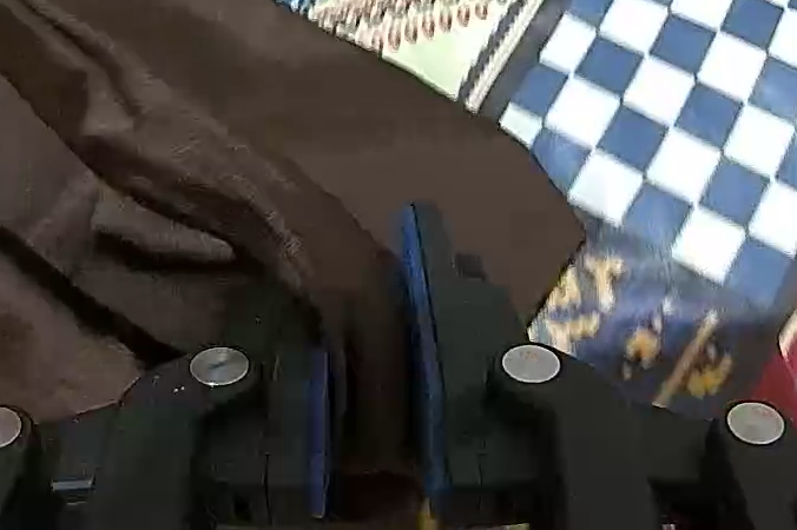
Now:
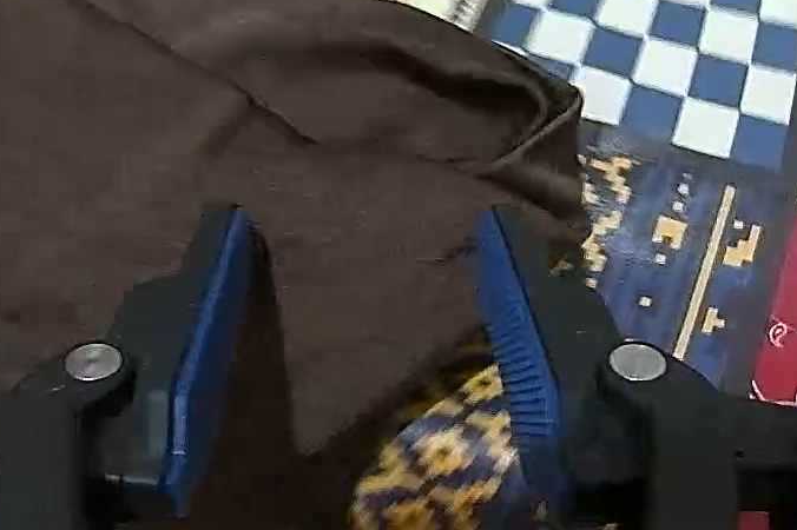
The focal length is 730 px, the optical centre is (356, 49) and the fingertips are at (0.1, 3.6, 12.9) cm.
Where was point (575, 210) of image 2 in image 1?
[540, 287]
